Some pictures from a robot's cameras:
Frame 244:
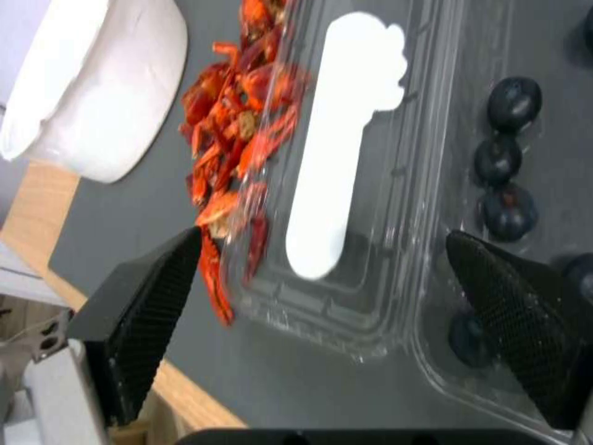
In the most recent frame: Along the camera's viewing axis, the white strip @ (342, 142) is 17.3cm out.
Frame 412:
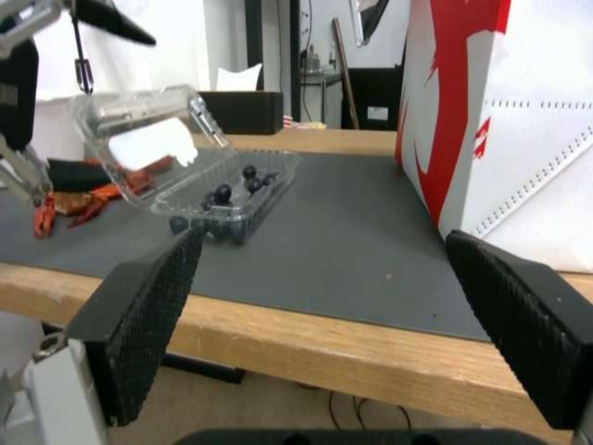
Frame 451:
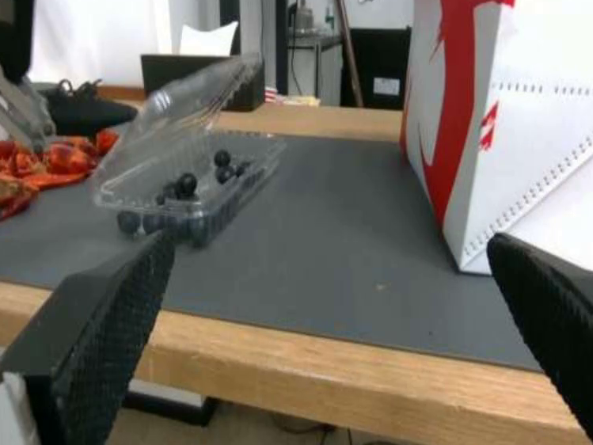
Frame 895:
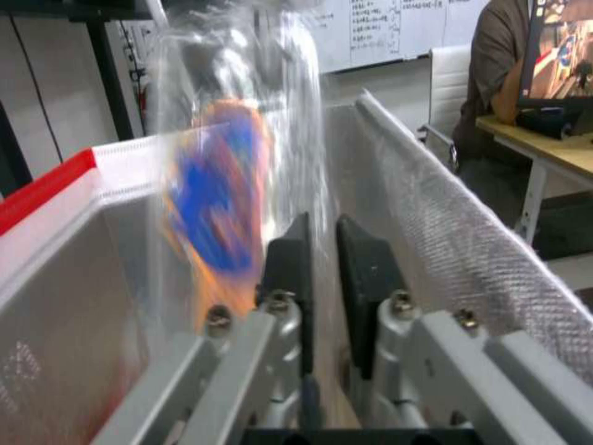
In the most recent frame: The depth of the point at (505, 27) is 109.6cm.
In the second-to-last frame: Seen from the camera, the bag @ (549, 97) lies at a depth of 23.3cm.
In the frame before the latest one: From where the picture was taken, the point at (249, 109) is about 76.2cm away.
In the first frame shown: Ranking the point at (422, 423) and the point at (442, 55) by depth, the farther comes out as the point at (442, 55).
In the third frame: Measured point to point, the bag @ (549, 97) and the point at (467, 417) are 15.8cm apart.
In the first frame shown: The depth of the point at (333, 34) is 19.4cm.
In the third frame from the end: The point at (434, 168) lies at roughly 29.0cm from the camera.
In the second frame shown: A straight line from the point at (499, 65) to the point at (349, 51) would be 257.8cm long.
